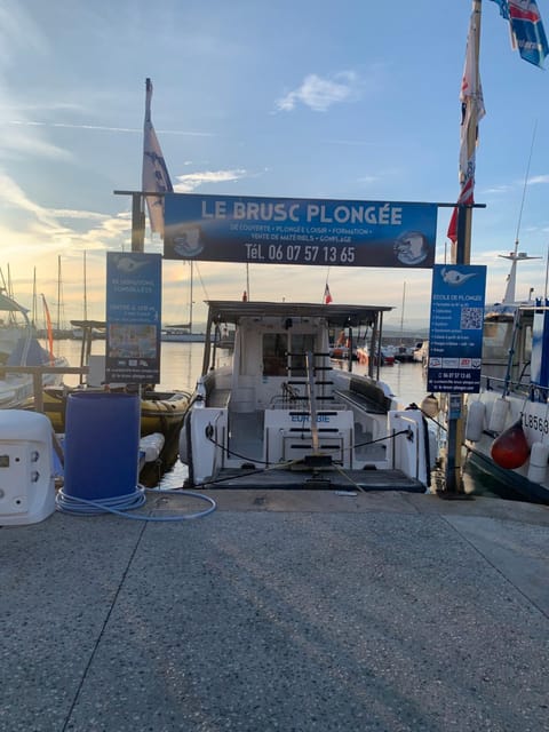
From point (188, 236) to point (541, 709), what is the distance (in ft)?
17.5

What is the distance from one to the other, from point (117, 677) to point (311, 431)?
196 inches

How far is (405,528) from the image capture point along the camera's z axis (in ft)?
15.8

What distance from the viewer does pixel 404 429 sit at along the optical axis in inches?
297

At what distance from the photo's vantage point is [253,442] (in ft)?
29.5

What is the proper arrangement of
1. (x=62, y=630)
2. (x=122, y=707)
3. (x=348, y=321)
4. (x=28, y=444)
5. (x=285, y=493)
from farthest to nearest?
(x=348, y=321) → (x=285, y=493) → (x=28, y=444) → (x=62, y=630) → (x=122, y=707)

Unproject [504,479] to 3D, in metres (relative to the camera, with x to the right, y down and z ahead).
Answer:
(4.48, 2.21, 10.94)

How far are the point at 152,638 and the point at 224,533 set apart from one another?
1.60m

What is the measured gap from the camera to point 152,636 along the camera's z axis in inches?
117

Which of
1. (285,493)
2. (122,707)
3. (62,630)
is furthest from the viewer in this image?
(285,493)

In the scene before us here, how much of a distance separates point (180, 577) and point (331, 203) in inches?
172

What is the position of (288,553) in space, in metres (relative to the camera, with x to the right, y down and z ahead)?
(0.11, 1.38, 4.16)

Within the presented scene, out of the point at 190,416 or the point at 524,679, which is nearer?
the point at 524,679

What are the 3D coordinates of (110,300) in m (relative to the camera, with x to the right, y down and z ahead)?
(-1.79, -0.72, 6.14)

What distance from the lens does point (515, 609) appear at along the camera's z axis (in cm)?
345

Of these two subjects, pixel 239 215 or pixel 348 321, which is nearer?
pixel 239 215

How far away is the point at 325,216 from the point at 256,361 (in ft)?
17.2

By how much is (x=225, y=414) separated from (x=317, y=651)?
5024 millimetres

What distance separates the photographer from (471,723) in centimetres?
240

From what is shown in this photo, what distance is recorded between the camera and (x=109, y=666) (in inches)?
107

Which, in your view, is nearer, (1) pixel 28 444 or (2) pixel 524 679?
(2) pixel 524 679

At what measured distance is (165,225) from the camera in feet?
20.6

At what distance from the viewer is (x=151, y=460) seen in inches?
431
